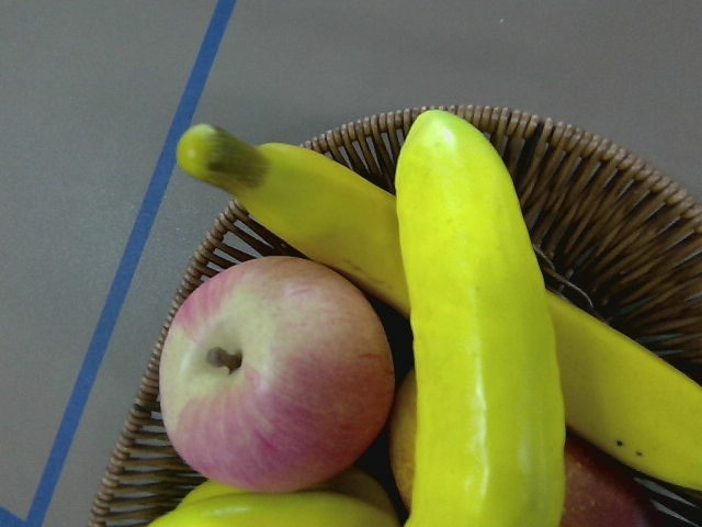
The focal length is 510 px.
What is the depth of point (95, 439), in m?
0.266
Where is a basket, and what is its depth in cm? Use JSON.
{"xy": [614, 165], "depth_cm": 17.6}
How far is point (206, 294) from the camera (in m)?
0.177
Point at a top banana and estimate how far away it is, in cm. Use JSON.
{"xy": [482, 329], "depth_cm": 13.5}
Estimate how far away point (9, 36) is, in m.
0.297
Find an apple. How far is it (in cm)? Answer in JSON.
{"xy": [274, 368], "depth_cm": 15.6}
